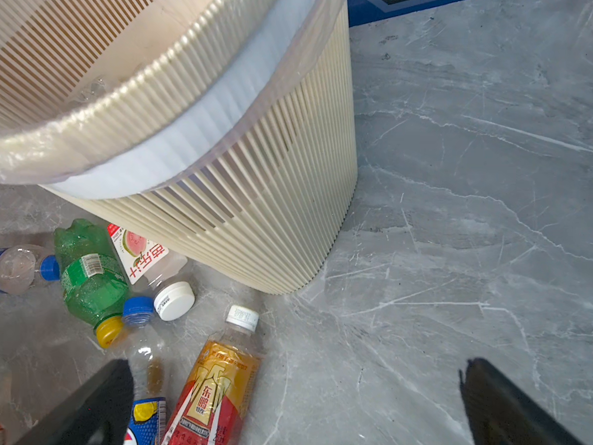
The image puts the cream slatted bin at 115,58 at a depth of 32 centimeters.
The image puts the guava-labelled bottle at 199,444 at a depth of 27 centimeters.
The image puts the green bottle at 92,273 at a depth of 38 centimeters.
